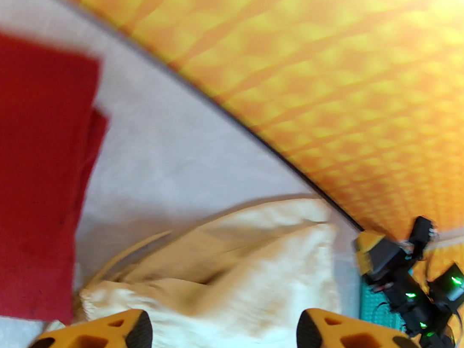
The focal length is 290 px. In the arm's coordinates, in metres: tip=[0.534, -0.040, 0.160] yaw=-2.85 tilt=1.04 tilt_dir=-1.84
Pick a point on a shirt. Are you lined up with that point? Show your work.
Shirt: pixel (16, 187)
Going straight down, the gripper lands at: (86, 286)
Offset right in the image ≈ -0.057 m
Offset up in the image ≈ 0.059 m
Image right, in the arm's axes = (cos(yaw), sin(yaw)) = (cos(-2.85), sin(-2.85)) = (-0.958, -0.287)
Image up, in the arm's axes = (-sin(yaw), cos(yaw)) = (0.287, -0.958)
Move = offset right × image right + offset up × image up = -0.057 × (-0.958, -0.287) + 0.059 × (0.287, -0.958) = (0.072, -0.040) m
Goal = tip + move = (0.534, -0.040) + (0.072, -0.040) = (0.606, -0.080) m
Distance to move = √(0.072² + (-0.040)²) = 0.082 m
Lined up (within 0.02 m)? 0.082 ≥ 0.02, so no
